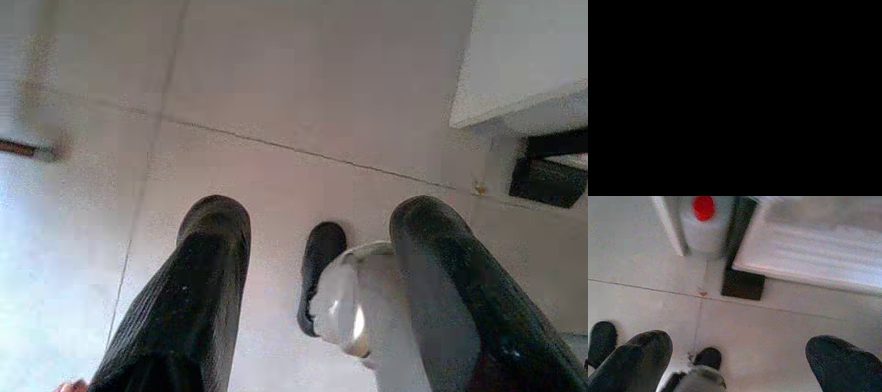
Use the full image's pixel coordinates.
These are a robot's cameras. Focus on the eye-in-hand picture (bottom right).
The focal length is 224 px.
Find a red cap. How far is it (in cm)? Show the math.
Location: (703, 209)
Opposite edges: (692, 207), (715, 207)
Size in pixels = 715 - 692 = 23 px
Real size: about 4.0 cm
Distance = focal length * real size / size in pixels = 224 * 4.0 / 23 = 39.0 cm
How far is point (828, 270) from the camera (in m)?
0.536
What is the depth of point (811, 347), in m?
0.101
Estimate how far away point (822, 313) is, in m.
0.626
